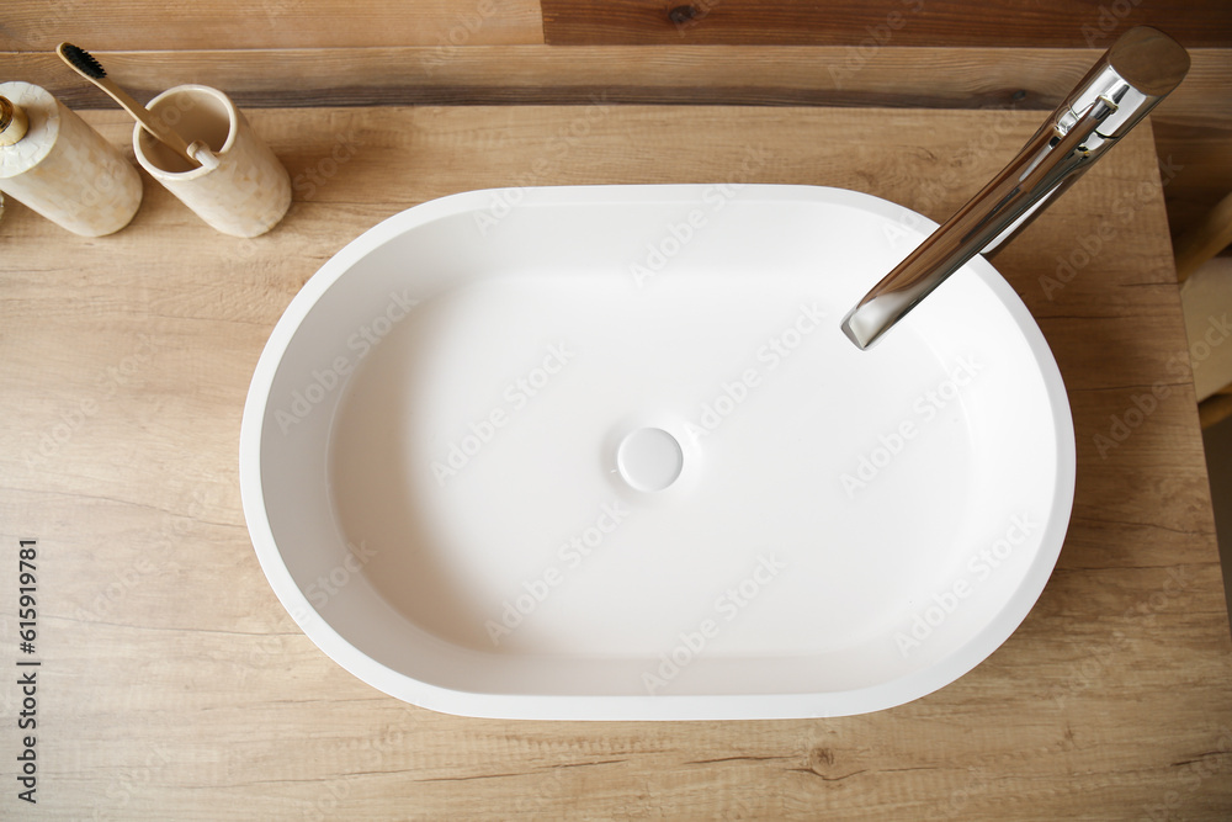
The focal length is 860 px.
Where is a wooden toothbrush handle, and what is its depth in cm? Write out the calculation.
Position in the image: (147, 120)
Endpoints: (96, 79), (200, 164)
Apparent size = √((200 − 96)² + (164 − 79)²) = 134 px
Actual size ≈ 8.1 cm
Depth = focal length × actual size ÷ apparent size = 860 × 8.1 ÷ 134 = 52.0 cm
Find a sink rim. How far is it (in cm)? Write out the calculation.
Position in the image: (640, 703)
Endpoints: (245, 462), (1058, 542)
Apparent size = √((1058 − 245)² + (542 − 462)²) = 817 px
Actual size ≈ 50.0 cm
Depth = focal length × actual size ÷ apparent size = 860 × 50.0 ÷ 817 = 52.6 cm
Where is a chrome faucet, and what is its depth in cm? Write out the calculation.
Position in the image: (1030, 174)
Endpoints: (850, 339), (1175, 41)
Apparent size = √((1175 − 850)² + (339 − 41)²) = 441 px
Actual size ≈ 22.4 cm
Depth = focal length × actual size ÷ apparent size = 860 × 22.4 ÷ 441 = 43.7 cm
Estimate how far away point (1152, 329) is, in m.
0.618
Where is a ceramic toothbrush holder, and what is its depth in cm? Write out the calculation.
Position in the image: (221, 175)
Endpoints: (154, 97), (275, 224)
Apparent size = √((275 − 154)² + (224 − 97)²) = 175 px
Actual size ≈ 11.5 cm
Depth = focal length × actual size ÷ apparent size = 860 × 11.5 ÷ 175 = 56.5 cm
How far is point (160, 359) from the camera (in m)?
0.606
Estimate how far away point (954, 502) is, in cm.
59.7
